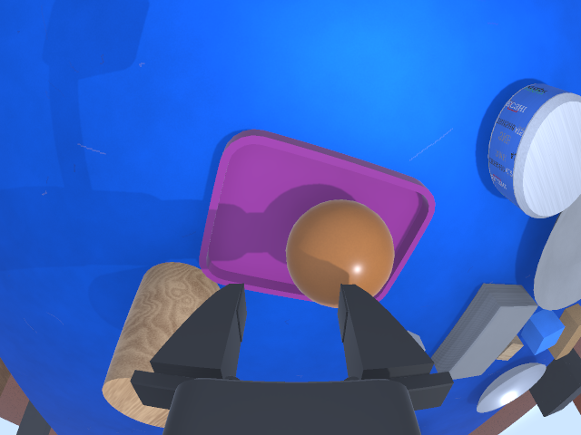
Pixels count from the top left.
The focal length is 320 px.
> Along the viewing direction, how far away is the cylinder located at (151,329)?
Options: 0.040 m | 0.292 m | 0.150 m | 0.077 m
0.150 m
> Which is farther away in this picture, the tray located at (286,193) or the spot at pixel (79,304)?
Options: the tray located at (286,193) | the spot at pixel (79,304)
the spot at pixel (79,304)
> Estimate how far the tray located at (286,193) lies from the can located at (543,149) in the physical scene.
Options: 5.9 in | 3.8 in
5.9 in
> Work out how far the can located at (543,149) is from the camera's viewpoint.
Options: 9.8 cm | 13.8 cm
13.8 cm
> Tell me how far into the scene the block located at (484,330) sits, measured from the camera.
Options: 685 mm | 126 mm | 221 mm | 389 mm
221 mm
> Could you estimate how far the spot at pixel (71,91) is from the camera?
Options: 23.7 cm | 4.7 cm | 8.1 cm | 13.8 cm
13.8 cm
